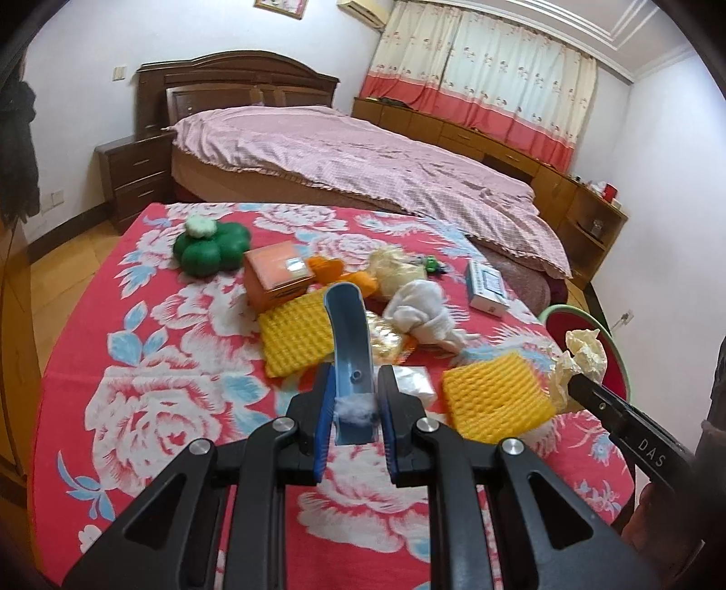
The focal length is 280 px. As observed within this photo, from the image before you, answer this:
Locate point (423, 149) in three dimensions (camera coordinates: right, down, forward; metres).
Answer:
(0.448, -1.062, 1.718)

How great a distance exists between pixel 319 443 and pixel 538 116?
356.9cm

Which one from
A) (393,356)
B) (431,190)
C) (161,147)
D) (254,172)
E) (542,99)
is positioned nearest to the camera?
(393,356)

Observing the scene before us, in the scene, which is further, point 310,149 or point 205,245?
point 310,149

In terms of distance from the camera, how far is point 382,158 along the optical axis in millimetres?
1170

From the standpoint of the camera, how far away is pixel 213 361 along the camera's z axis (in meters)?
0.191

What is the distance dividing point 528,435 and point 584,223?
2.695 m

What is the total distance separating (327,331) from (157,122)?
6.432ft

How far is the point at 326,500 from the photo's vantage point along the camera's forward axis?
13.7 centimetres

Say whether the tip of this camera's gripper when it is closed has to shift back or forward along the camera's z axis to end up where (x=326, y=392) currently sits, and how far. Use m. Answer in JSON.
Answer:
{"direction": "back", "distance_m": 0.036}

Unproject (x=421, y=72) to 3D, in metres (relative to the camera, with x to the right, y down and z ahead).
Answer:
(0.727, -2.690, 2.417)

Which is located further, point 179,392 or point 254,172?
point 254,172

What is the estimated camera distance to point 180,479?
49 millimetres

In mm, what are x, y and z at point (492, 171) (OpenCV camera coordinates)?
(987, -956, 1748)

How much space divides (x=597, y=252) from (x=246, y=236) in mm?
2666

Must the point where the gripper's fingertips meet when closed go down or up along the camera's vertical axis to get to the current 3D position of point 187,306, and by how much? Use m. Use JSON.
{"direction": "up", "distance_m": 0.029}

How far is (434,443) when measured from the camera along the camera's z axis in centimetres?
6.8

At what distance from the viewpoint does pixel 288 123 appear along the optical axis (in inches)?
57.29

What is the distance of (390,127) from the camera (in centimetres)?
278.3

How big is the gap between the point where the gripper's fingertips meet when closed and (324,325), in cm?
8.0

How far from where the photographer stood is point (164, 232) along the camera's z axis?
0.997 feet

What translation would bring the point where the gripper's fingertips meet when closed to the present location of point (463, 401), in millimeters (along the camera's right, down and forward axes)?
(80, 42, 63)

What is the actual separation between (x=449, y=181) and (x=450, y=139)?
2.042m

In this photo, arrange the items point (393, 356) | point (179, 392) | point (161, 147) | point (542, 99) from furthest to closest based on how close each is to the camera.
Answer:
point (542, 99) > point (161, 147) > point (393, 356) > point (179, 392)

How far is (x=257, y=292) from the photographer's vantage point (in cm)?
21.3

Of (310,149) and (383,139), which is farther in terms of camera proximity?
(383,139)

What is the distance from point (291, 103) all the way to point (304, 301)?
2491 mm
